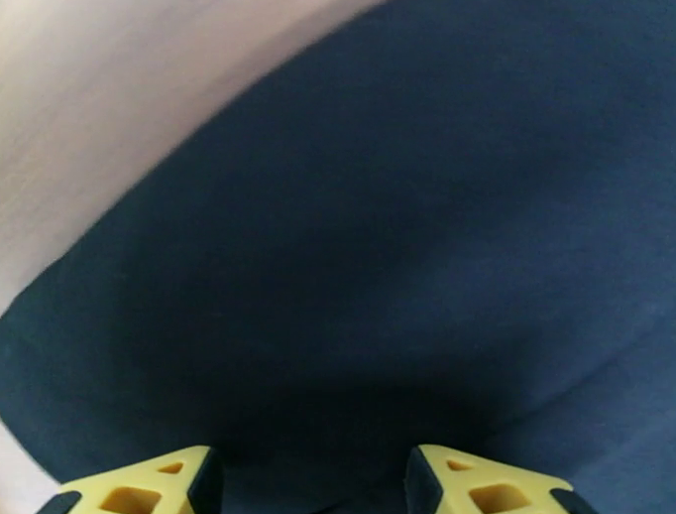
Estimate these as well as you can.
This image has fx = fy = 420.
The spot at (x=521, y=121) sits 0.086 meters from the camera.
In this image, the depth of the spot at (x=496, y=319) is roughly 0.092 meters.
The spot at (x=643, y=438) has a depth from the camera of 0.087 meters.
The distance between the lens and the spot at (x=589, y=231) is 0.087 meters.
